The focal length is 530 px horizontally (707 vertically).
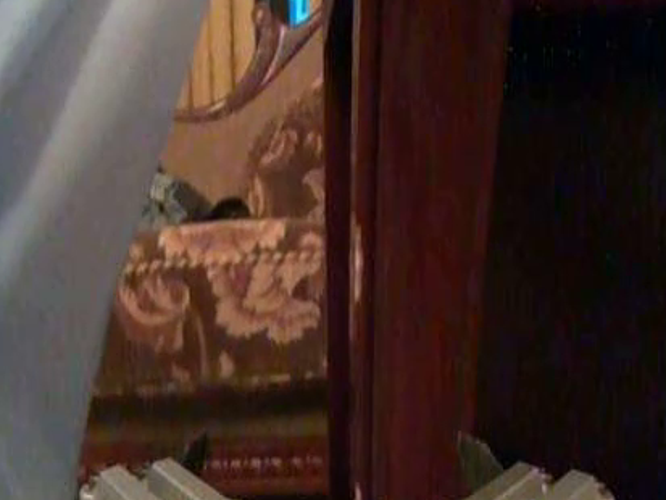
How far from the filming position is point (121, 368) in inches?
35.70

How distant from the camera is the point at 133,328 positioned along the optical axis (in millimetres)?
911

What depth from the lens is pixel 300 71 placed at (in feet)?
6.22

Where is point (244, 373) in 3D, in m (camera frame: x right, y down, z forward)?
(-0.158, 0.165, 0.921)

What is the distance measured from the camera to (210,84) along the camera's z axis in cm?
242.6

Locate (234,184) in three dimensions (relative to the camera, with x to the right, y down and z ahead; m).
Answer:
(-0.335, -0.165, 1.771)

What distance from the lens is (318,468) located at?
103.0 centimetres

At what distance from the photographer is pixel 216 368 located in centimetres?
91.7

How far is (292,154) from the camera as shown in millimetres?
1571

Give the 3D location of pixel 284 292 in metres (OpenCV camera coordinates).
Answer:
(-0.087, 0.058, 0.936)

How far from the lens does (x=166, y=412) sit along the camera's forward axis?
0.99 meters

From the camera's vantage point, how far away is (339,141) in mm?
622

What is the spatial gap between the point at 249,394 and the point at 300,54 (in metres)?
1.17
